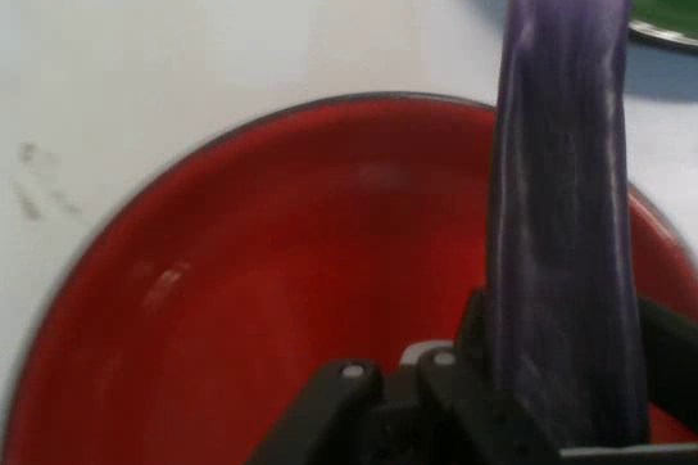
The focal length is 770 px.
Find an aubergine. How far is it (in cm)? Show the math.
Location: (566, 353)
Edge pixels: (492, 168), (625, 164)
Apparent size = √((625 - 492)² + (168 - 164)²) = 133 px
Real size ≈ 2.6 cm
Distance from the camera = focal length · real size / apparent size = 770 · 2.6 / 133 = 15.1 cm
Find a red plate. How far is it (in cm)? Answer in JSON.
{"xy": [317, 235], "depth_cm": 29.3}
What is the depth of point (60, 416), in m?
0.26
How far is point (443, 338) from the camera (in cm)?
28.8
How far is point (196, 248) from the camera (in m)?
0.28
